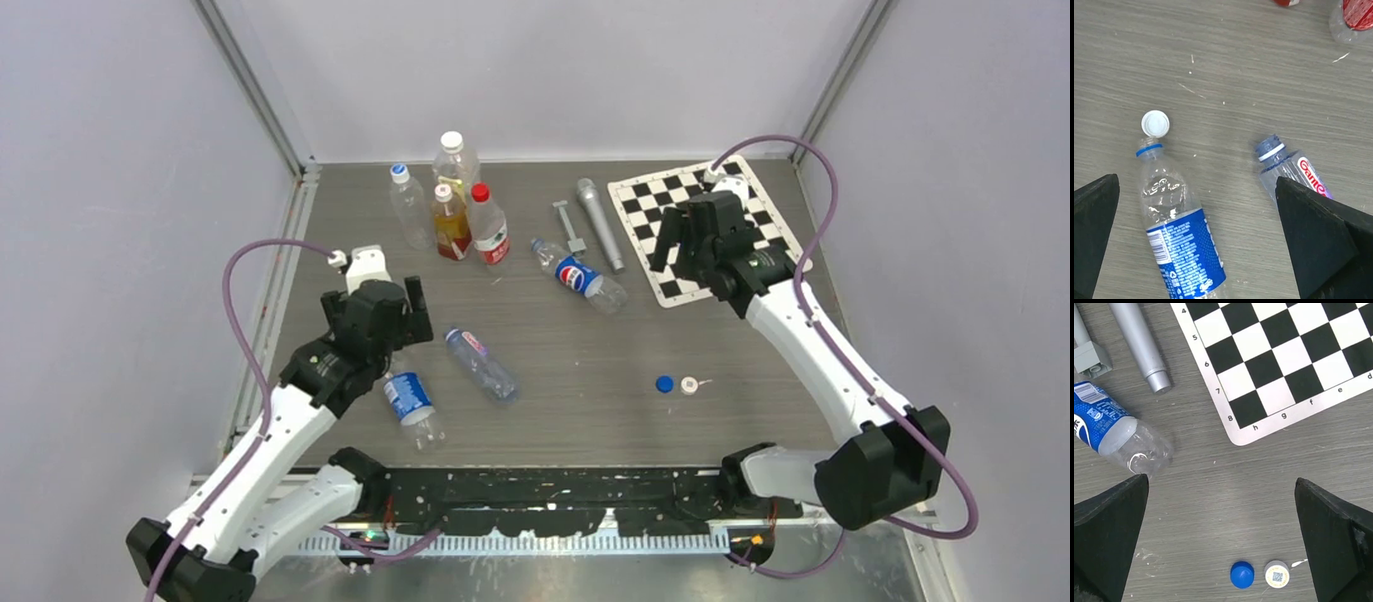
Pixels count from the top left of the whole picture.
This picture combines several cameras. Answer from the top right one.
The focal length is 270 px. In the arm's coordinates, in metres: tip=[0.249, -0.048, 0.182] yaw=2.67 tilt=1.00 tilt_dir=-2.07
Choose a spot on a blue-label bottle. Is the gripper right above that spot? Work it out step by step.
Blue-label bottle: pixel (1183, 242)
Spot straight below the gripper: (1192, 183)
Gap right in the picture ≈ -0.008 m
Gap up in the picture ≈ -0.057 m
Picture right, in the arm's axes = (cos(yaw), sin(yaw)) = (cos(2.67), sin(2.67)) = (-0.891, 0.454)
Picture up, in the arm's axes = (-sin(yaw), cos(yaw)) = (-0.454, -0.891)
Move = gap right · picture right + gap up · picture up = -0.008 · (-0.891, 0.454) + (-0.057) · (-0.454, -0.891) = (0.033, 0.047) m
New position = tip + move = (0.249, -0.048) + (0.033, 0.047) = (0.282, -0.001) m
Length of the move = √(0.033² + 0.047²) = 0.057 m
Lined up (within 0.02 m)? 0.057 ≥ 0.02, so no
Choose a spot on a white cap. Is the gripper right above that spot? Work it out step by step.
White cap: pixel (1155, 122)
Spot straight below the gripper: (1192, 183)
Gap right in the picture ≈ -0.042 m
Gap up in the picture ≈ 0.071 m
Picture right, in the arm's axes = (cos(yaw), sin(yaw)) = (cos(2.67), sin(2.67)) = (-0.891, 0.454)
Picture up, in the arm's axes = (-sin(yaw), cos(yaw)) = (-0.454, -0.891)
Move = gap right · picture right + gap up · picture up = -0.042 · (-0.891, 0.454) + 0.071 · (-0.454, -0.891) = (0.005, -0.082) m
New position = tip + move = (0.249, -0.048) + (0.005, -0.082) = (0.254, -0.130) m
Length of the move = √(0.005² + (-0.082)²) = 0.082 m
Lined up (within 0.02 m)? 0.082 ≥ 0.02, so no
